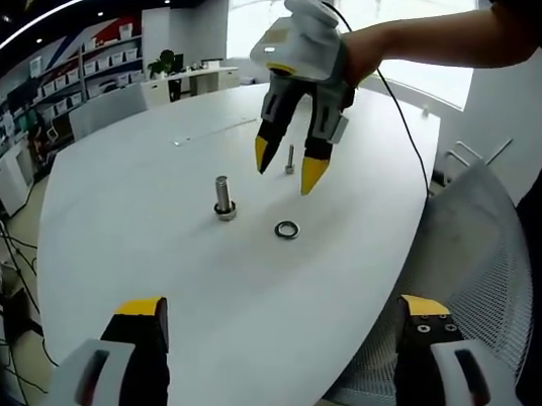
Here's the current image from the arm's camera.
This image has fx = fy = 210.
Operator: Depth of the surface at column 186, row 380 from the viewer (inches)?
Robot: 5.5
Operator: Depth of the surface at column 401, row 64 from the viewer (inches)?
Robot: 65.9
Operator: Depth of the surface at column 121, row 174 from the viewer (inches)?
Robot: 16.5
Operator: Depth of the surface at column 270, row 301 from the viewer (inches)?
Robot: 8.6
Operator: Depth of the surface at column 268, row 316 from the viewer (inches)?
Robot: 8.1
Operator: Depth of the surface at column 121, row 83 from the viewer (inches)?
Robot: 110.6
